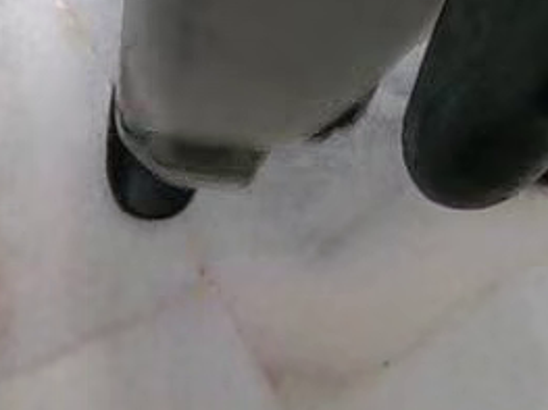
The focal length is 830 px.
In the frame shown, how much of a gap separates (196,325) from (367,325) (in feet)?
0.405

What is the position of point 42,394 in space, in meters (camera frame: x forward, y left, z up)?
(0.562, 0.162, -0.133)

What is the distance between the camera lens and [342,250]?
0.614 m

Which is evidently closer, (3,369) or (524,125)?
(524,125)

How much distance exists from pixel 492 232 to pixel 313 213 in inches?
5.25

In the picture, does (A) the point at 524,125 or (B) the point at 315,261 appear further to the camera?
(B) the point at 315,261

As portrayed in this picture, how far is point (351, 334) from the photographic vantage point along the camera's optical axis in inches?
23.96

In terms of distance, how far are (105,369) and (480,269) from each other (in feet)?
0.924

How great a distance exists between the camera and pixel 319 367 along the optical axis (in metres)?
0.602

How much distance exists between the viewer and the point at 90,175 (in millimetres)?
588

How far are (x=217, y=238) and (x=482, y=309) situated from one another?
0.656ft

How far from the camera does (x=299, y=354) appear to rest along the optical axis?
60.0cm

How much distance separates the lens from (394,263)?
62.0cm

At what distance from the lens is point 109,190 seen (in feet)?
1.931

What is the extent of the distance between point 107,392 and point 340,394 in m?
0.167

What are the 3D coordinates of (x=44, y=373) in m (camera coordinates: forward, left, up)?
(0.564, 0.161, -0.119)

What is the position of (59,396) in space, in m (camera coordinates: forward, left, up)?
(0.564, 0.150, -0.135)

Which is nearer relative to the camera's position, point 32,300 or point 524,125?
point 524,125

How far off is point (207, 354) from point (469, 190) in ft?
1.650

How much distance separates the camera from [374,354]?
61.0cm

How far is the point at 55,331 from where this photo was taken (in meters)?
0.569
